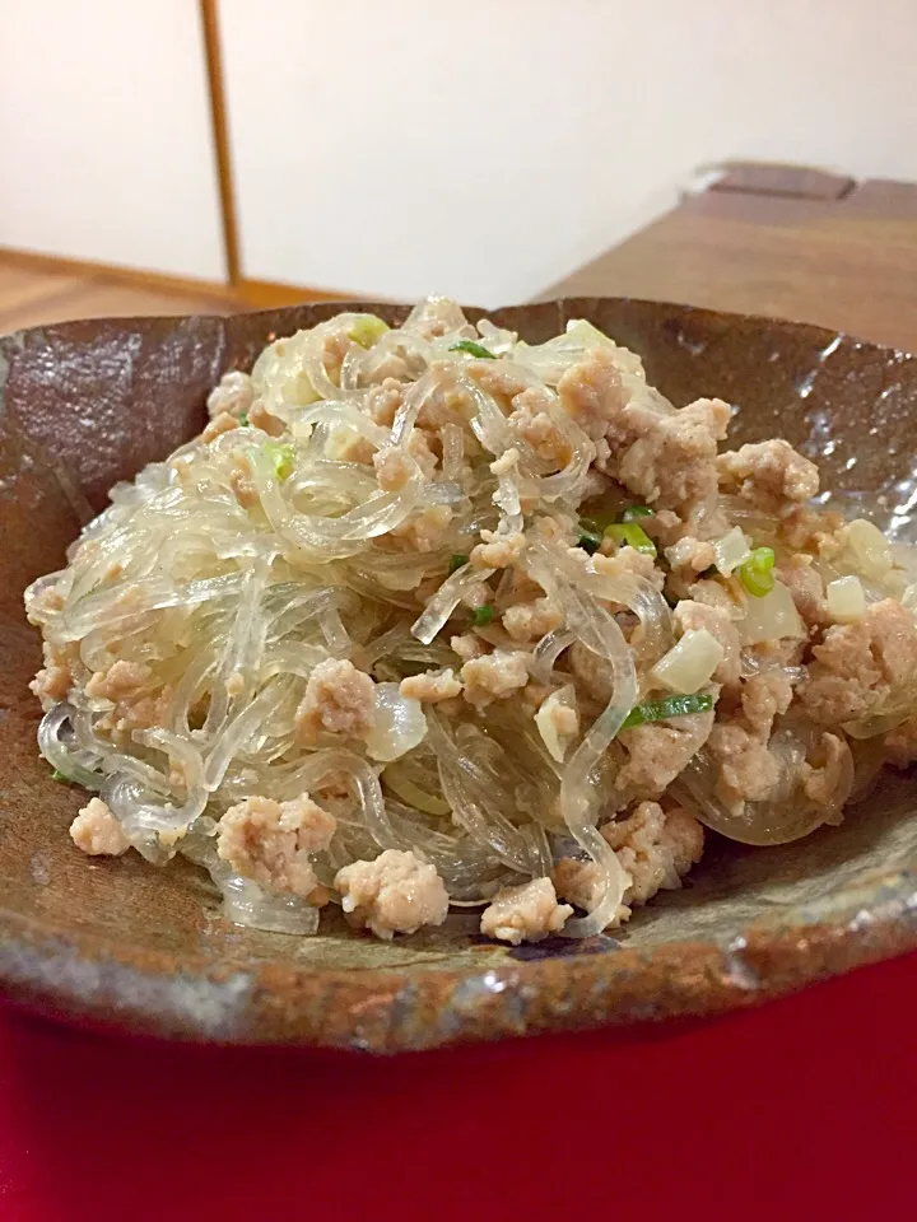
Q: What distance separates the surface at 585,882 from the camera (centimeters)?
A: 29.9 centimeters or so.
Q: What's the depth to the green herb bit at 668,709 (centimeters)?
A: It's about 30.9 centimeters away.
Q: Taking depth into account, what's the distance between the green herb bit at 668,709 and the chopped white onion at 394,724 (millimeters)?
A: Roughly 50 millimeters in a straight line.
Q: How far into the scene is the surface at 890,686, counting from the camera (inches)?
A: Maybe 12.7 inches.
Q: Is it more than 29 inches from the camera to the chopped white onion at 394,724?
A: no
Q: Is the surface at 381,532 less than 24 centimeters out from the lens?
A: no
